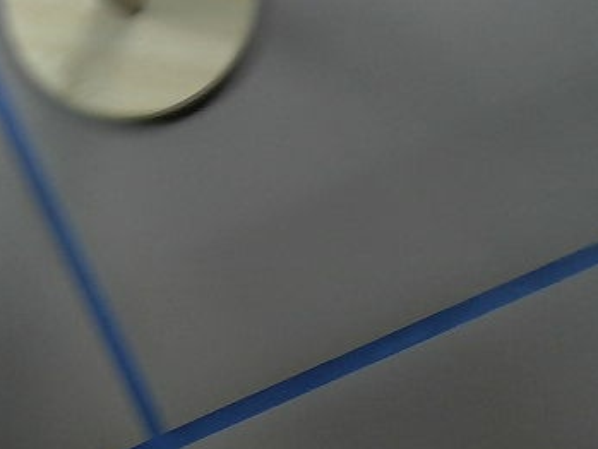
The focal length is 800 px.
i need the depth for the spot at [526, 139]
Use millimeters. 392 millimeters
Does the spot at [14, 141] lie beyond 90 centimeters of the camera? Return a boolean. false
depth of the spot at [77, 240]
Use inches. 15.4 inches
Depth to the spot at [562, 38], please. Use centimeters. 39.3 centimeters
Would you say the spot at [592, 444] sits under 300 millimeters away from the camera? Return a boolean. false
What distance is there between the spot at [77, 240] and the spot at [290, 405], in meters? 0.133 meters
